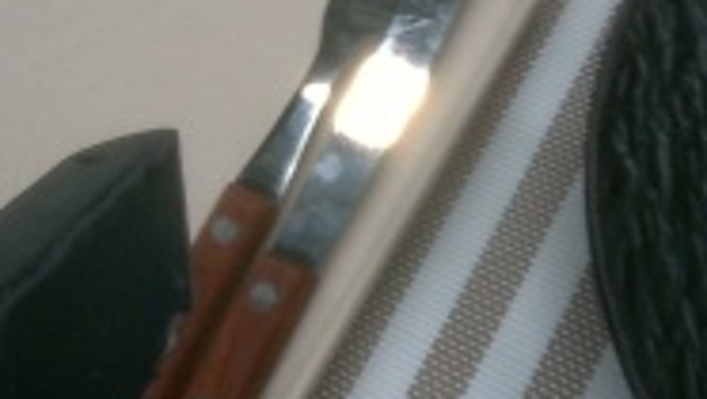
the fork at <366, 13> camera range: 21.3 cm
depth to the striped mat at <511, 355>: 18.1 cm
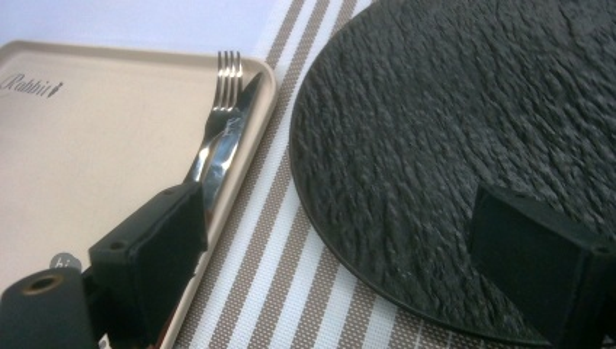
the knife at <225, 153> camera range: 21.3 cm
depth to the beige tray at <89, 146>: 26.2 cm
